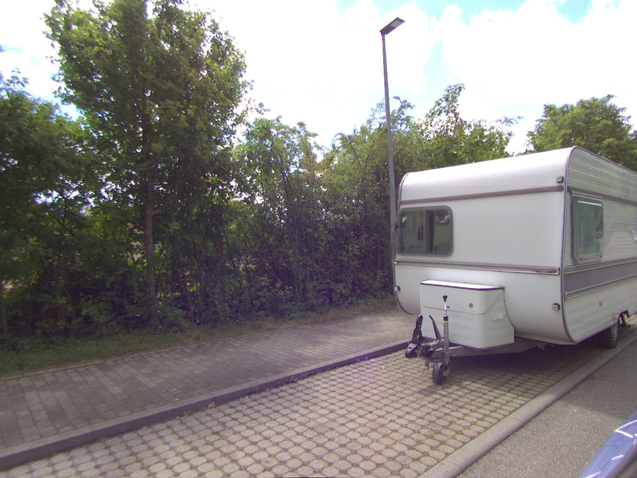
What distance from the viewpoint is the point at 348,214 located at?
8.63 m

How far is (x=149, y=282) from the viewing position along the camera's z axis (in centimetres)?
615

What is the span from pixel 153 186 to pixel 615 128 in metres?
21.8

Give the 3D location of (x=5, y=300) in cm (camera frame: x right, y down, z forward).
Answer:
(-418, 79, 520)

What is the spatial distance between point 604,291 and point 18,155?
7244 millimetres

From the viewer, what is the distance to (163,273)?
728cm

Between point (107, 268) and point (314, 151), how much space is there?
4.77 m

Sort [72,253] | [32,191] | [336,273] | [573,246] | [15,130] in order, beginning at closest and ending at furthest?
[573,246], [15,130], [32,191], [72,253], [336,273]

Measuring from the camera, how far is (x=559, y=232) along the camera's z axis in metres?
4.08

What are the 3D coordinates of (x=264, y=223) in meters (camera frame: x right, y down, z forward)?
(-1.08, -0.30, 7.91)

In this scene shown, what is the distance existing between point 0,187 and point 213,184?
3.32 meters

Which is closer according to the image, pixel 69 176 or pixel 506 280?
pixel 506 280

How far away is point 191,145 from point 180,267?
3.05 metres

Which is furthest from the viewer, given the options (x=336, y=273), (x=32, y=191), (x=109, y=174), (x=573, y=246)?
(x=336, y=273)

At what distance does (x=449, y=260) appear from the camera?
4.93m

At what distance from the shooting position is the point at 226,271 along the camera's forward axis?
291 inches

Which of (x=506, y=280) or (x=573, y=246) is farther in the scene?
(x=506, y=280)

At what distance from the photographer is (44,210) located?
20.8 ft

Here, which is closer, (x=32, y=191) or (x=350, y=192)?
(x=32, y=191)

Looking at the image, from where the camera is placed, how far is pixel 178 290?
6895mm

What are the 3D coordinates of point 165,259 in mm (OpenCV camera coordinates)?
(-2538, 335, 6511)

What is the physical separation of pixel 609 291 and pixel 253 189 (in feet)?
18.1

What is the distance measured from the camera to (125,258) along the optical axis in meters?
6.90
